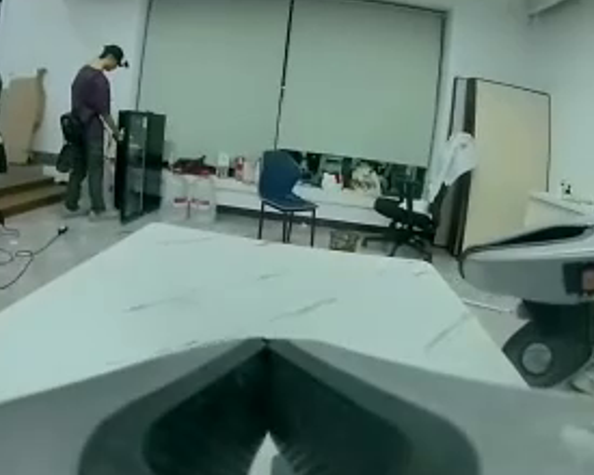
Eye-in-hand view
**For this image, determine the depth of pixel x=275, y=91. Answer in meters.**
3.381 meters

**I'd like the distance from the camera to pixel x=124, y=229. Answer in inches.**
104.2 inches

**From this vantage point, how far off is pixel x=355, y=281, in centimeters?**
67.9 centimeters

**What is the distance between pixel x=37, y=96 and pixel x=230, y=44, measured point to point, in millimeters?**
2539 millimeters

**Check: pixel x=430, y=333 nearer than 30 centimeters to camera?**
no

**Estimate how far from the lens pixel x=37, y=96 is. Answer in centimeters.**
304.8 centimeters

